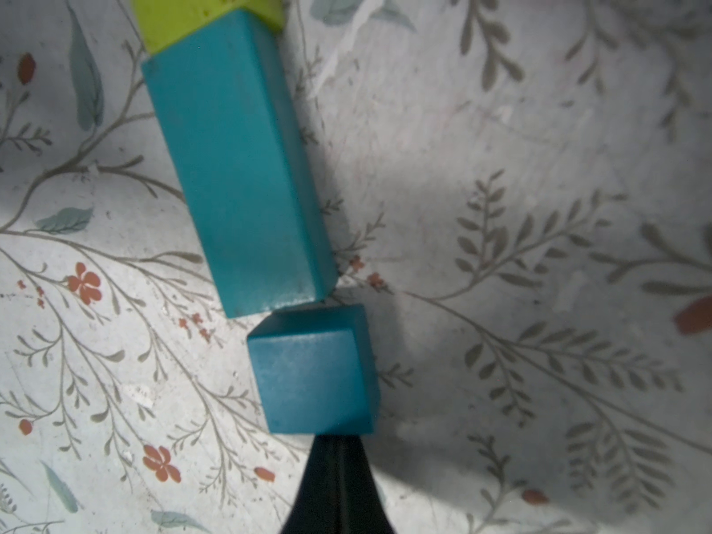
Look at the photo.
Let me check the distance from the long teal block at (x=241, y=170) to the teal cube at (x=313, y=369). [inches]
1.9 inches.
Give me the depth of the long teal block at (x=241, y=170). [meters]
0.066 meters.
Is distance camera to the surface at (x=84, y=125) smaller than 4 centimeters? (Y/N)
N.
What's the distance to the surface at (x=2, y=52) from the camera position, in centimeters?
8.7 centimeters.
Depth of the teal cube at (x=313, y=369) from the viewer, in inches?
3.0 inches.
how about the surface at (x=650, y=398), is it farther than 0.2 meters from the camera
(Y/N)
N.
